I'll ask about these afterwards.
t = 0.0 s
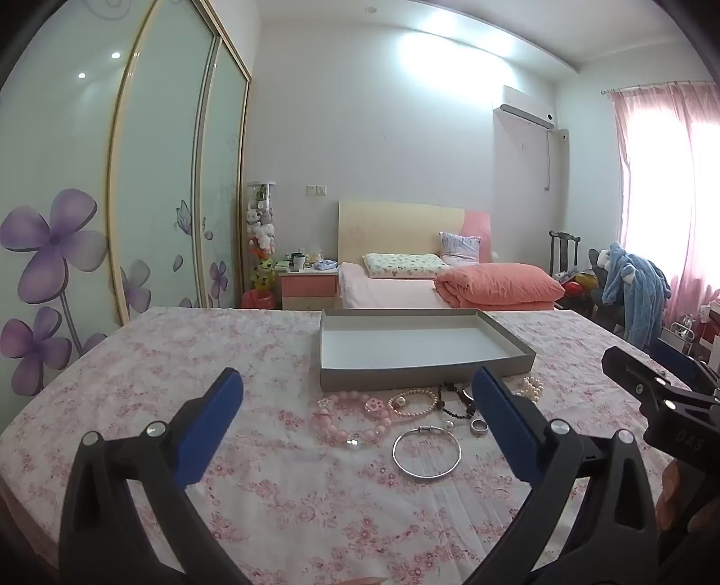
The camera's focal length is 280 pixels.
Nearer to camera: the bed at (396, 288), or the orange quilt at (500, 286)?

orange quilt

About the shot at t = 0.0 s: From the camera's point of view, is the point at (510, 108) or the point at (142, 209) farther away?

point at (510, 108)

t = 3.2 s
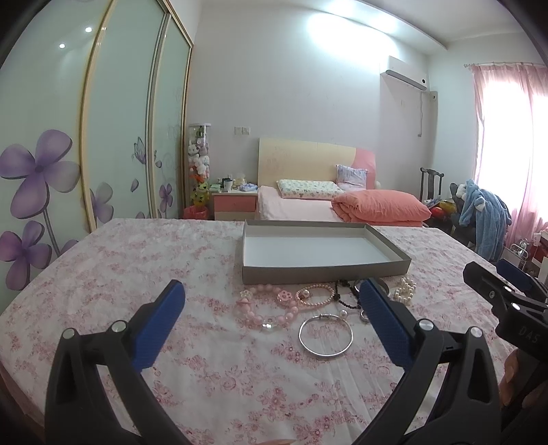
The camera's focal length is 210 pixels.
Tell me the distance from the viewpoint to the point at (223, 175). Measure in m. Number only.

2.35

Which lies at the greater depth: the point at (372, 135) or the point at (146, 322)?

point at (372, 135)

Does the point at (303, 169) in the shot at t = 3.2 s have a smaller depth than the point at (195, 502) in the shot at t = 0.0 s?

nope

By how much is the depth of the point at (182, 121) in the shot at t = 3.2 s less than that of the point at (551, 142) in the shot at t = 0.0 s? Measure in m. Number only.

0.31

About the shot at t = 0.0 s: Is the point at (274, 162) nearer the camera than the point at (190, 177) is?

nope

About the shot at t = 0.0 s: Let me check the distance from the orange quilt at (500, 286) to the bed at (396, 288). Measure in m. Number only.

0.70

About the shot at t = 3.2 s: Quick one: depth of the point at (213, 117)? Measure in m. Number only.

2.10

